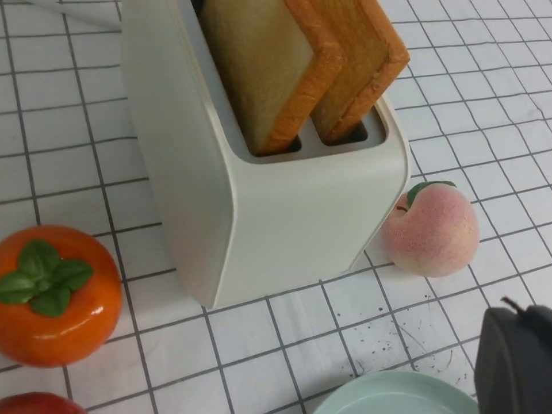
1. How far away does the spot at (372, 319) sit from the point where this was shot? Reply in plain English.
Roughly 423 mm.
2. What's the 3D distance the spot at (217, 222) to the machine near (288, 218)? Reply in plain English.
Around 40 mm, point to point.
3. Depth of the machine near (288, 218) from the viewer? Reply in plain English.
291 mm from the camera.
4. i need the depth for the spot at (505, 103)
Reply in plain English.
The depth is 599 mm.
5. Work out how far the spot at (217, 222) is from the camera's viewpoint. Reply in plain English.
About 286 mm from the camera.
